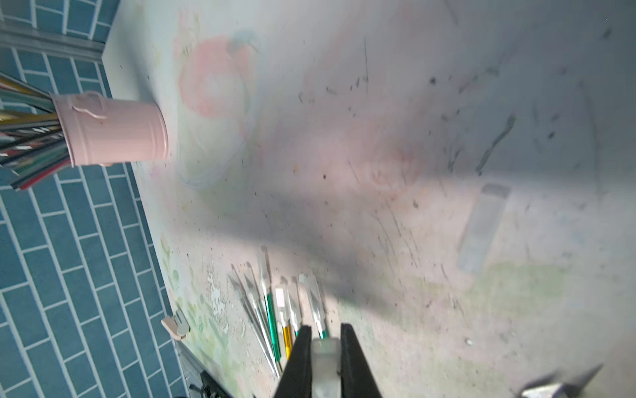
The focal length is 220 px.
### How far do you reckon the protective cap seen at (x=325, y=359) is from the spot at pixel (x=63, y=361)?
Approx. 0.781 m.

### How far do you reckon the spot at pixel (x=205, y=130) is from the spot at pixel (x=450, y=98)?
Approx. 0.279 m.

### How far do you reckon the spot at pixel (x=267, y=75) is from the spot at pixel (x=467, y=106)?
Approx. 0.161 m.

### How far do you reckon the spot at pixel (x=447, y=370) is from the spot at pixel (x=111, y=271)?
Approx. 0.752 m.

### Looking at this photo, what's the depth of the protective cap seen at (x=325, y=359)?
Approx. 0.081 m.

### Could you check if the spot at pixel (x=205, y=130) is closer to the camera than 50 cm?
Yes.

